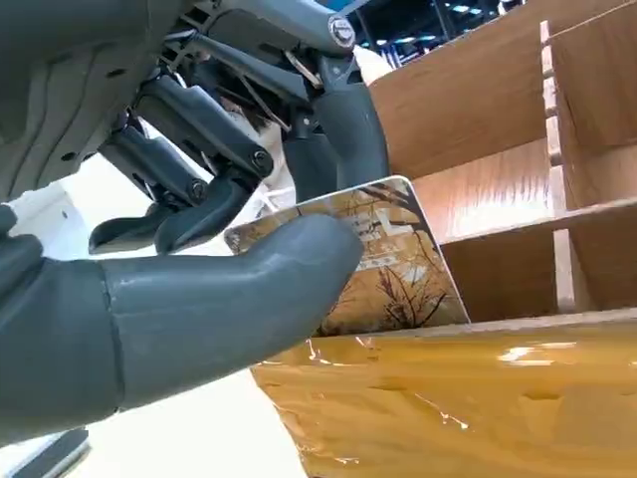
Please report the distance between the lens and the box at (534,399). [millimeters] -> 82 mm
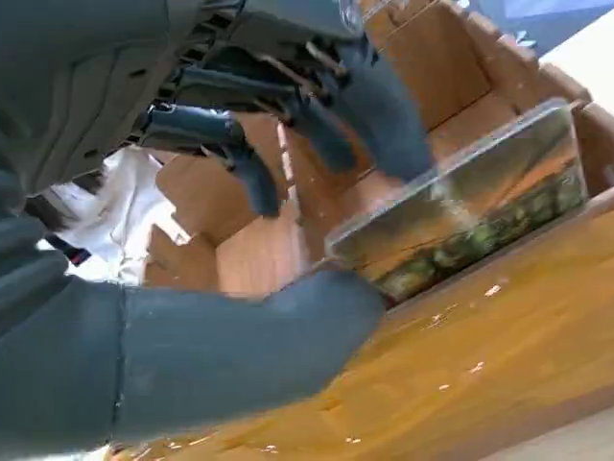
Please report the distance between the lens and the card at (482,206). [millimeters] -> 88 mm
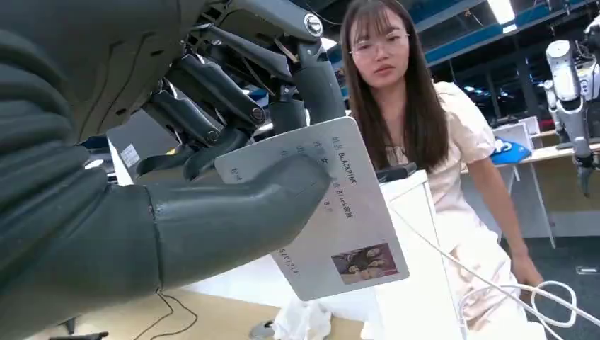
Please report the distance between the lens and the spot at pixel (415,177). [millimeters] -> 435 mm
